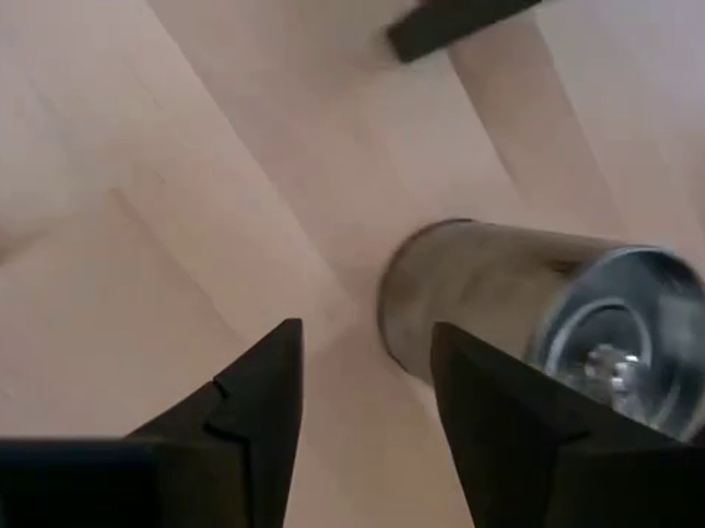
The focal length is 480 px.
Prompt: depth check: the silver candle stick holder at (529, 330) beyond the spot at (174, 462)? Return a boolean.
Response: true

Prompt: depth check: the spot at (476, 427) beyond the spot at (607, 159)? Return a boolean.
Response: false

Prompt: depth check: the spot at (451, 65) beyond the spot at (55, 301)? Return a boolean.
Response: true

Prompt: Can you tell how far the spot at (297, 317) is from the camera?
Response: approx. 7.7 in

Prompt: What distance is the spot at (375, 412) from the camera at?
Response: approx. 8.5 in

